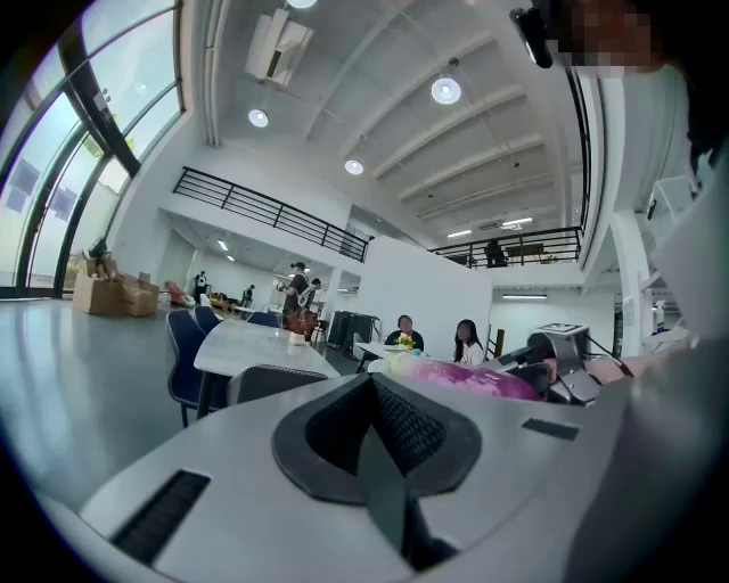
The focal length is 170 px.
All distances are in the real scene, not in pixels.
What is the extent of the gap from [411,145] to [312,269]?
5.413 metres

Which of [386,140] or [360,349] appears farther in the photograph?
[386,140]

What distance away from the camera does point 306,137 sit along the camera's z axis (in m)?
4.456

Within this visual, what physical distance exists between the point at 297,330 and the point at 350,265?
4.686 meters

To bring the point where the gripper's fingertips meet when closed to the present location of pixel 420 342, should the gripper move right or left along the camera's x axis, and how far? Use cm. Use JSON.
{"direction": "right", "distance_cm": 73.7}

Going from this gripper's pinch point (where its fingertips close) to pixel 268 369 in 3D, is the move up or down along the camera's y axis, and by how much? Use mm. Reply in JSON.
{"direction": "down", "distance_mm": 199}

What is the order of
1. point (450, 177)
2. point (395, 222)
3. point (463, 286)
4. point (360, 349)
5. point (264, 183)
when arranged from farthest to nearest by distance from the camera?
point (395, 222)
point (450, 177)
point (264, 183)
point (463, 286)
point (360, 349)

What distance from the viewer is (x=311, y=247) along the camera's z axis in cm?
495.2

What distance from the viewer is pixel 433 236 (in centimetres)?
834.9

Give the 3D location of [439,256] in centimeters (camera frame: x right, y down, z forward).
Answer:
(155.0, -73.1, 354.7)

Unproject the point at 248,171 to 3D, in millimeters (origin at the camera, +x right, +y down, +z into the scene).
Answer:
(-3465, -3489, 3860)

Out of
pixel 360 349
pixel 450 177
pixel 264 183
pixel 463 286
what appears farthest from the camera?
pixel 450 177

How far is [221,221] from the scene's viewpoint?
3.494m

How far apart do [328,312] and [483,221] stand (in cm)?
753.2

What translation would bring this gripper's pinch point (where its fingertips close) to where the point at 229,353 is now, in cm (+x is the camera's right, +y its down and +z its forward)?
(-64.6, 24.0, 53.8)

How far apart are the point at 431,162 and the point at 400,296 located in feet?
16.340

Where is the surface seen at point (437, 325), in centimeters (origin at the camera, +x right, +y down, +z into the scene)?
(136.6, 67.4, 317.8)

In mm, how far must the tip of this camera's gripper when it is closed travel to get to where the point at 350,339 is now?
4253

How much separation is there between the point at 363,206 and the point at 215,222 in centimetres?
479.0

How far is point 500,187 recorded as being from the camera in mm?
4742

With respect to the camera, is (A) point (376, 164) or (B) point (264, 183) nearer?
(B) point (264, 183)

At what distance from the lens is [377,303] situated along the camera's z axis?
15.591 ft

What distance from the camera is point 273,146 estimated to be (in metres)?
4.132

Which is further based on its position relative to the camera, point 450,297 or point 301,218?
point 301,218

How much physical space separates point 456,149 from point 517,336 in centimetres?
606.1

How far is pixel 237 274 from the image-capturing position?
6790 millimetres

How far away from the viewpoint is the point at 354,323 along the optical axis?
416.0 centimetres
